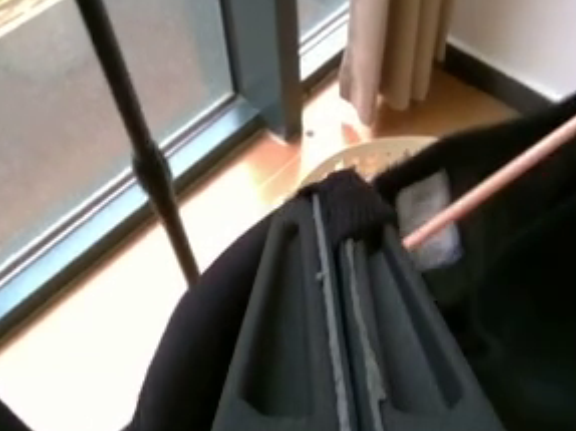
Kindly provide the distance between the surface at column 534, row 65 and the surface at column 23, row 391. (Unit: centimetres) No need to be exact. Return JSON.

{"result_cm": 138}

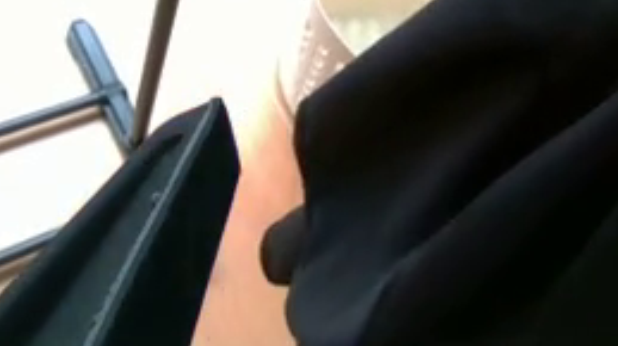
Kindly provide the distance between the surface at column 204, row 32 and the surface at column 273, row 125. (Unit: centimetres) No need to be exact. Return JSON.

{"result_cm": 19}

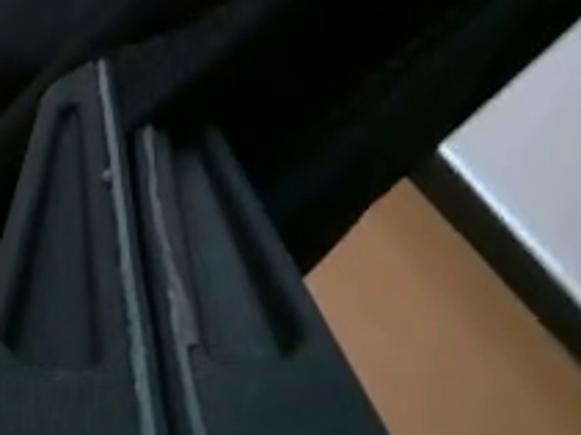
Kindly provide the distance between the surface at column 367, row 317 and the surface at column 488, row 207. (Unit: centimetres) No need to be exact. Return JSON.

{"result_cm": 31}

